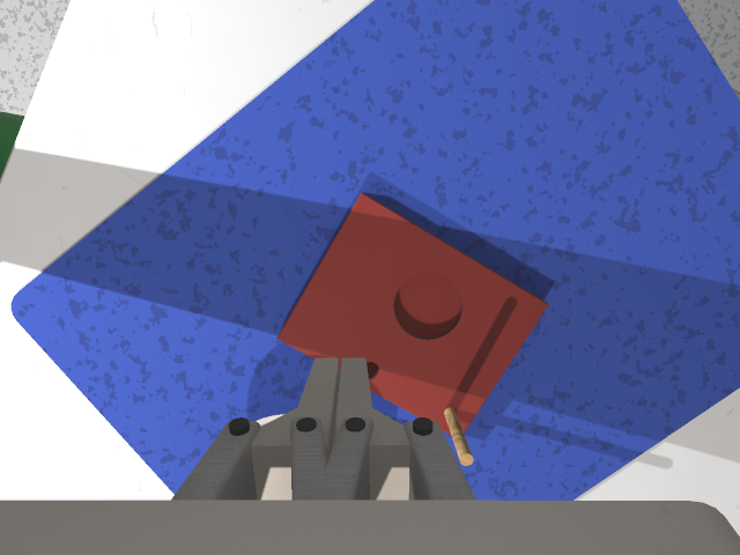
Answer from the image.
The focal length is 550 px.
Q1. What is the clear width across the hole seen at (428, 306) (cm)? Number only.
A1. 4

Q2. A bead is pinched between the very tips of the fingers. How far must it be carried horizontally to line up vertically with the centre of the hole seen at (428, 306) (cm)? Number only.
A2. 4

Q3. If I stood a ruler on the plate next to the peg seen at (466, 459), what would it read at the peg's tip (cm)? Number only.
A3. 5

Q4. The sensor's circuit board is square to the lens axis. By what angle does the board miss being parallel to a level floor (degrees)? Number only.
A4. 10

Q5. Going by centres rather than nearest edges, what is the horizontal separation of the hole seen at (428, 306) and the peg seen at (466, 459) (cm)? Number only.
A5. 6

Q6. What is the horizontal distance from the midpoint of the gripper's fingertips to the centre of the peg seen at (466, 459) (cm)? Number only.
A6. 8

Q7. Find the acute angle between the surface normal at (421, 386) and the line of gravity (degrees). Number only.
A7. 0

